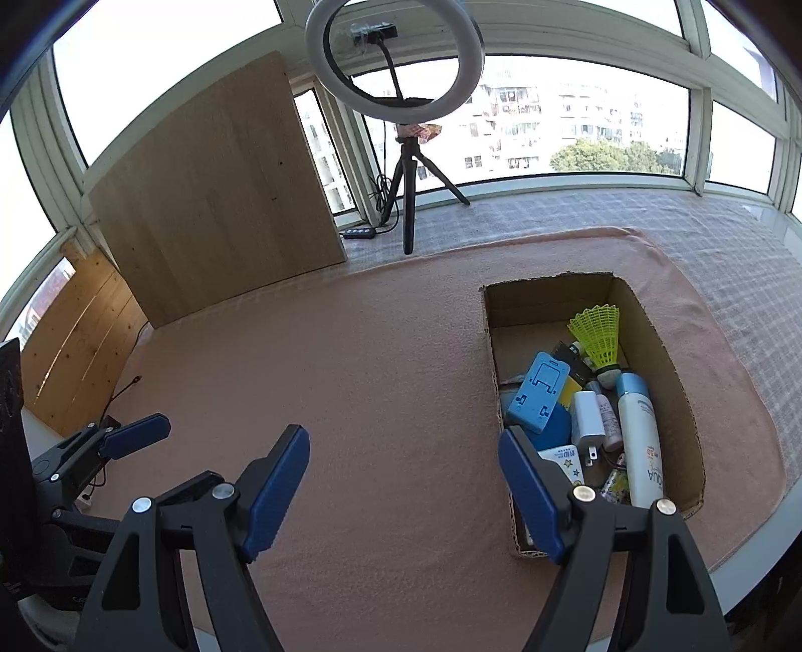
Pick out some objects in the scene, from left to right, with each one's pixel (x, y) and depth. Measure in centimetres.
wooden board: [224, 198], 43.8 cm
black power strip: [365, 231], 56.7 cm
black tripod: [406, 167], 44.6 cm
cardboard box: [524, 318], 33.9 cm
blue plastic box: [532, 408], 24.9 cm
small white box: [568, 457], 21.1 cm
white power adapter: [588, 432], 21.3 cm
yellow shuttlecock: [596, 328], 26.6 cm
white spray bottle: [638, 424], 19.1 cm

